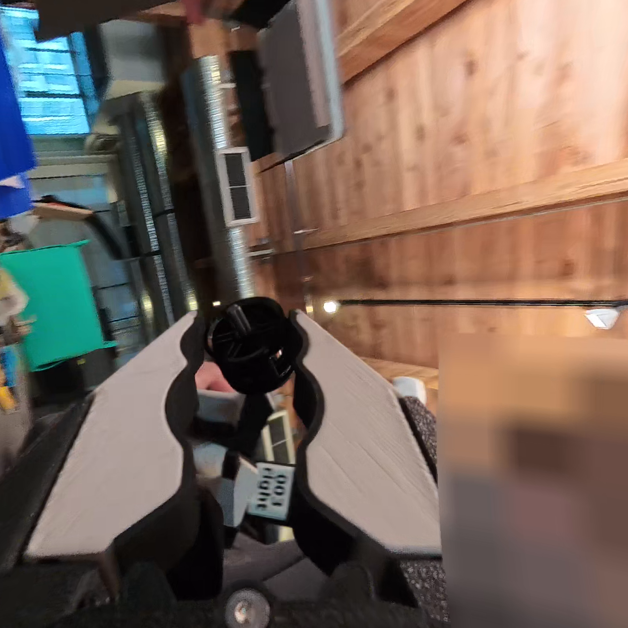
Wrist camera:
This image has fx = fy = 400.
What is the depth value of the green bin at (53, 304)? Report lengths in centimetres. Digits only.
126.8
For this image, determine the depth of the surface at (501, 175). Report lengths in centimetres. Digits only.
278.8
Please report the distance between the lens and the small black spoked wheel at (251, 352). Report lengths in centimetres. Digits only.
13.8
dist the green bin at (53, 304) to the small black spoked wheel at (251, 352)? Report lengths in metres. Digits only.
1.437
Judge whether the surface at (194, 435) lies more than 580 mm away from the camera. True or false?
False.
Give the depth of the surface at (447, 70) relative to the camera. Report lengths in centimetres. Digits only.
293.3
